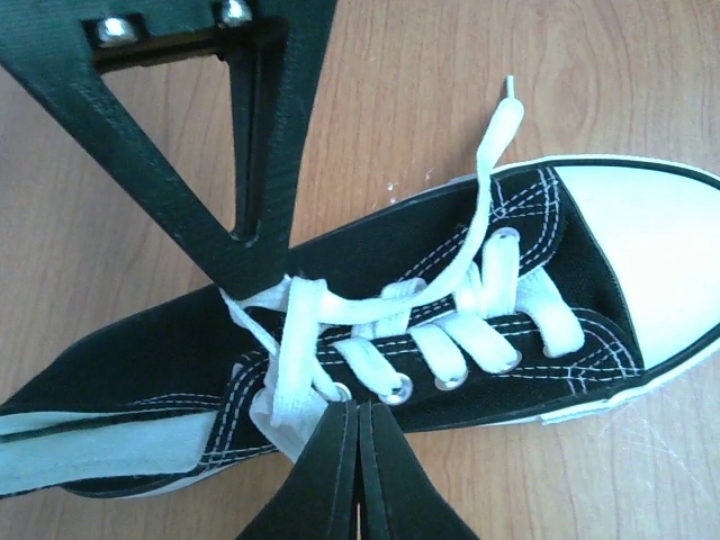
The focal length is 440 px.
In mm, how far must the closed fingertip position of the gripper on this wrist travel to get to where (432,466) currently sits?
80

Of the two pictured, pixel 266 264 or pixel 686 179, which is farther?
pixel 686 179

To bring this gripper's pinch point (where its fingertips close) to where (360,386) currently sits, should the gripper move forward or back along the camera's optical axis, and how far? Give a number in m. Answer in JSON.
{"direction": "forward", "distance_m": 0.024}

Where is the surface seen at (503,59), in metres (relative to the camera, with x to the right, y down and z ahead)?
(0.068, -0.099, 0.202)

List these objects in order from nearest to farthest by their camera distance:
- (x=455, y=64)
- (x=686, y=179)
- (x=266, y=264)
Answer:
(x=266, y=264) < (x=686, y=179) < (x=455, y=64)

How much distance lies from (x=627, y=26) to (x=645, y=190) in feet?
0.360

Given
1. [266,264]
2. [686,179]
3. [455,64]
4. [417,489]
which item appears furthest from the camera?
[455,64]

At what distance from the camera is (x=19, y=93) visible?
236 millimetres

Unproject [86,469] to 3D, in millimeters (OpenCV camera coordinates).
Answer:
(-78, 57, 126)

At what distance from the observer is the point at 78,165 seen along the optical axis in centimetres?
21.8

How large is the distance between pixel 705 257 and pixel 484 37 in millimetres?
139

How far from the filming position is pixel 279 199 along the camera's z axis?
0.348 feet

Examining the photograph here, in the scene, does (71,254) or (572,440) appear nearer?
(572,440)

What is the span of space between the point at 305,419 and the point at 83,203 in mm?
173

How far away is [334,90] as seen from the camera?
0.210 metres

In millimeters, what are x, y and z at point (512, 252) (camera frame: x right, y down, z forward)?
(48, -6, 135)

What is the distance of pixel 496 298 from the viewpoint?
0.129 metres

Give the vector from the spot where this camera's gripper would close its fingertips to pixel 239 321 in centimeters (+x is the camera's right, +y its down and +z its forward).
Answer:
(-3.2, -2.1, 2.3)

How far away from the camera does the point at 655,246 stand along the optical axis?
0.129 metres

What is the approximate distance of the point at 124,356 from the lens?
151 millimetres

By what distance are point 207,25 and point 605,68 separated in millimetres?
187

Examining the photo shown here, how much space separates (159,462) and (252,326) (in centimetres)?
5.5

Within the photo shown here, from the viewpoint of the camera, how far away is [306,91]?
0.312 feet

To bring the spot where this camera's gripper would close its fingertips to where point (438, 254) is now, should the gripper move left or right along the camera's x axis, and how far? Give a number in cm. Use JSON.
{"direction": "right", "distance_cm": 2.7}

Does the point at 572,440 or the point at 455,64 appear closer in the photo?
the point at 572,440

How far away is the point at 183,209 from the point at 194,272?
108 millimetres

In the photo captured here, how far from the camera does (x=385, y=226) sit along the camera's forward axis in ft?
0.511
